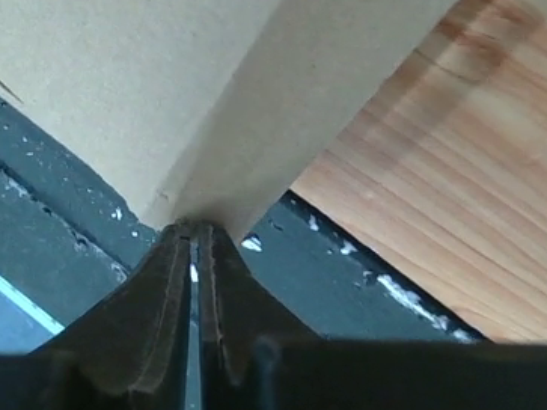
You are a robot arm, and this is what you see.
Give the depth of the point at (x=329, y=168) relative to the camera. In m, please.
0.162 m
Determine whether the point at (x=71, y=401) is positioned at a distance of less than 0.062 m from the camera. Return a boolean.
true
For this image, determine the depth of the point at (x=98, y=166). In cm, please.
15.7 cm
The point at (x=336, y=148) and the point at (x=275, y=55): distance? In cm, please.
3.9 cm
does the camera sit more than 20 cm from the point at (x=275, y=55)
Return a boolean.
false
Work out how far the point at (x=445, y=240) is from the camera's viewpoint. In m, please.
0.161 m
